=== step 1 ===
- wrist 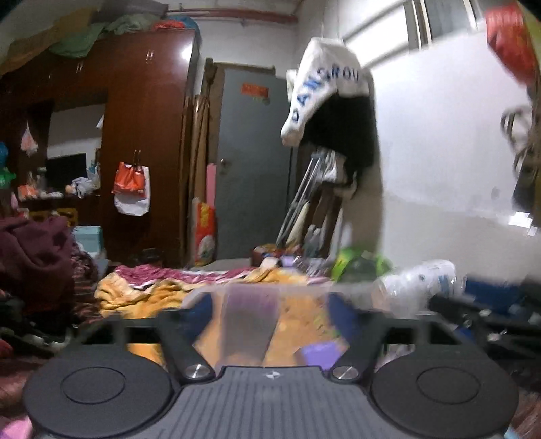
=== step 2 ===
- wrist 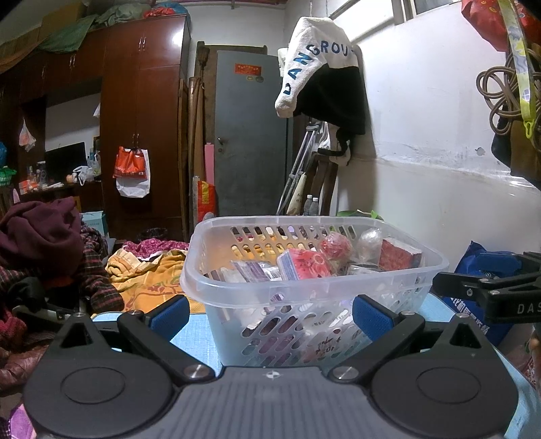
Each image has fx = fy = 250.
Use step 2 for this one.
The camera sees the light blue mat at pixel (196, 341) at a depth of 0.29 meters.
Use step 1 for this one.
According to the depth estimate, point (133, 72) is 1.65 meters from the camera.
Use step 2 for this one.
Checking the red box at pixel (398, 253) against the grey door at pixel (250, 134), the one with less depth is the red box.
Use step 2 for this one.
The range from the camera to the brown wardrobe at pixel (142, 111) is 1.83 meters.
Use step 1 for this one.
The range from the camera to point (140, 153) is 1.91 meters.
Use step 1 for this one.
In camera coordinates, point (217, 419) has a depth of 0.05 meters.
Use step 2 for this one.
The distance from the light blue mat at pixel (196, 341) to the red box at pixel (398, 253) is 0.28 meters.
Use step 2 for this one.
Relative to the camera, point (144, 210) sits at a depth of 2.14 meters.
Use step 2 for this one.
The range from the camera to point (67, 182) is 1.92 meters.
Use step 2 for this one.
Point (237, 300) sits 0.19 meters from the camera.
